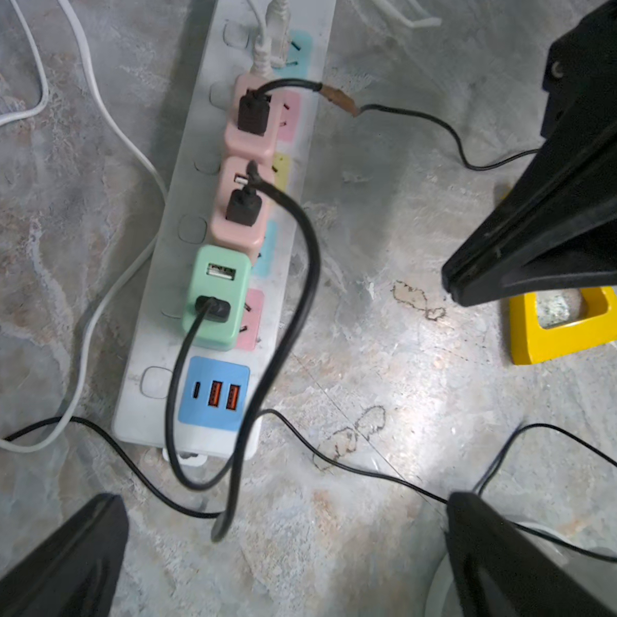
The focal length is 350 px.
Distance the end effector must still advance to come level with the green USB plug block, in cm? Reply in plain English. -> 8.3 cm from the fingertips.
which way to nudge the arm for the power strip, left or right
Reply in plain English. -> Hmm, left.
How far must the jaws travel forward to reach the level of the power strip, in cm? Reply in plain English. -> It's 7.7 cm.
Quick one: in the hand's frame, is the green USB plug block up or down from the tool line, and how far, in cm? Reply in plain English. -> 3.2 cm up in the tool frame.
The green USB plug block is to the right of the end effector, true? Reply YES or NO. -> NO.
